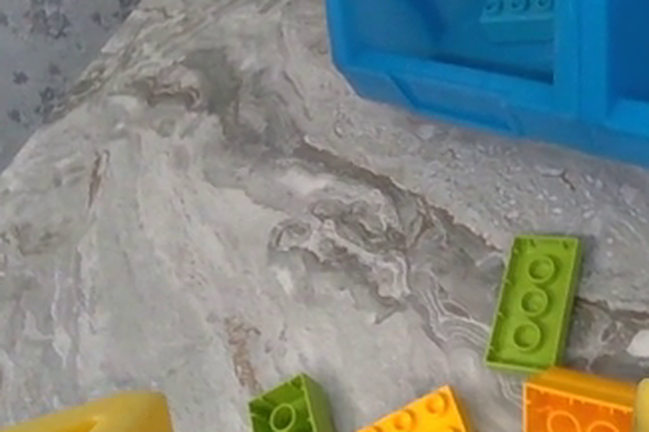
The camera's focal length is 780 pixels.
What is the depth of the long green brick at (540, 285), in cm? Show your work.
Physical size ≈ 6.3 cm
Opposite edges: (520, 372), (551, 238)
Apparent size = sqrt((551 - 520)^2 + (372 - 238)^2) = 138 px
Distance = focal length * physical size / apparent size = 780 * 6.3 / 138 = 35.6 cm
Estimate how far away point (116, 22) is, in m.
0.74
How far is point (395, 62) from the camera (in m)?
0.41
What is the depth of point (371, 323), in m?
0.39
